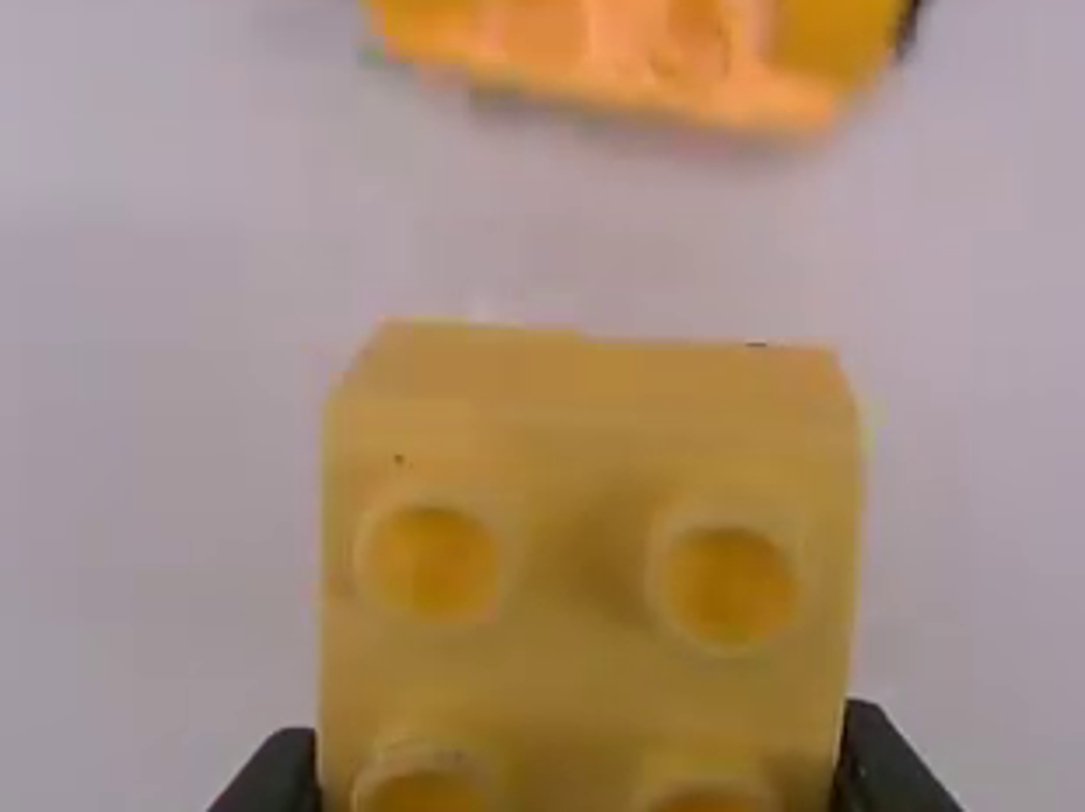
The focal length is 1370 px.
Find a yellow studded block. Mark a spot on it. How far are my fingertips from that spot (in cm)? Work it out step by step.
Where the fingertips would meet: pixel (562, 796), depth ≈ 9.5 cm
Yellow studded block: pixel (589, 540), depth ≈ 8.1 cm
Ahead = object depth - fingertip depth = 8.1 - 9.5 = -1.4 cm
Right of the fingertips ≈ 0.2 cm
Down from the fingertips ≈ -2.0 cm
Distance = √(ahead² + right² + down²) = √((-1.4)² + 0.2² + (-2.0)²) = 2.4 cm
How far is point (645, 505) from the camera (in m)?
0.080
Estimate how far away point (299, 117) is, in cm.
16.5
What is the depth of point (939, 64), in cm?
16.0
